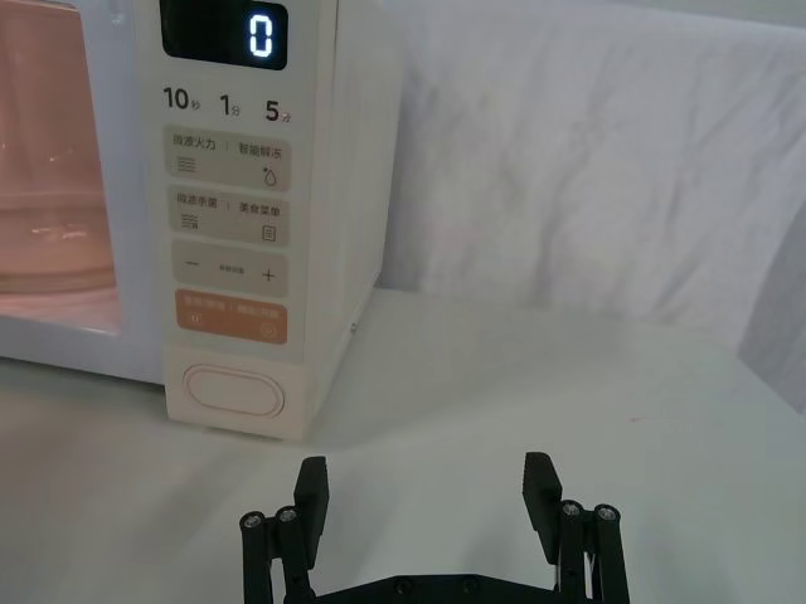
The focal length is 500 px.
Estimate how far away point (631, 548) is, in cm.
26.0
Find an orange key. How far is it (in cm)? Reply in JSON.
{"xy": [231, 317], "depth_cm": 25.1}
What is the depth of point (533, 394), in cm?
38.1
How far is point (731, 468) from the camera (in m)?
0.329
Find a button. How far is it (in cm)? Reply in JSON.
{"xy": [237, 390], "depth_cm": 27.0}
